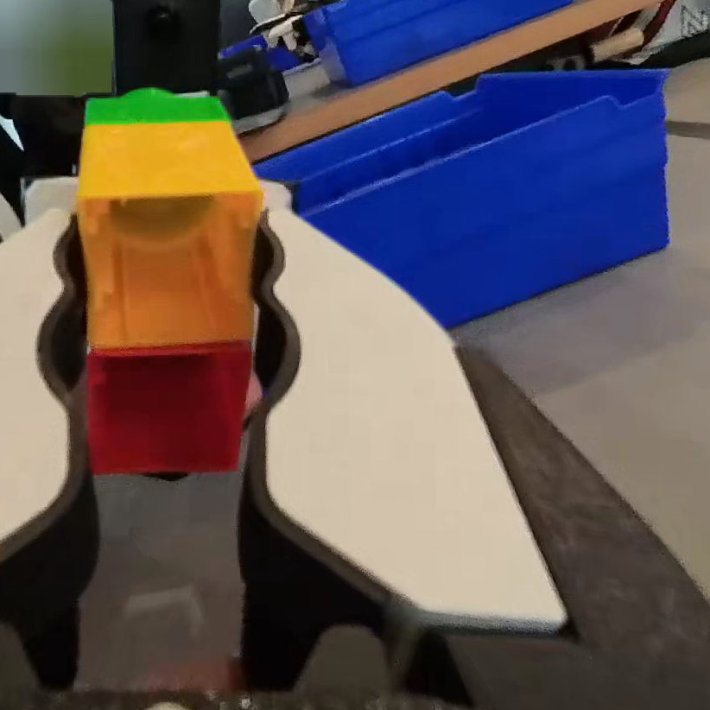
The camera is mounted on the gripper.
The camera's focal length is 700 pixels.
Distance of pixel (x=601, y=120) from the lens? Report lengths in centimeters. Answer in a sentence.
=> From the viewpoint of this photo, pixel (x=601, y=120) is 40.8cm away.
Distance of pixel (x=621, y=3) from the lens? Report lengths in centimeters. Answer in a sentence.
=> From the viewpoint of this photo, pixel (x=621, y=3) is 83.5cm away.
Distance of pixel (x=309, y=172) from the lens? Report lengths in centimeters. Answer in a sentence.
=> From the viewpoint of this photo, pixel (x=309, y=172) is 57.5cm away.
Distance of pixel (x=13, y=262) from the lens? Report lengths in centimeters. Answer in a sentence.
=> From the viewpoint of this photo, pixel (x=13, y=262) is 9.7cm away.
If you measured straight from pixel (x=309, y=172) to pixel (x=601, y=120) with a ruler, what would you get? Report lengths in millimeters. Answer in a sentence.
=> In the real scene, pixel (x=309, y=172) and pixel (x=601, y=120) are separated by 238mm, point to point.
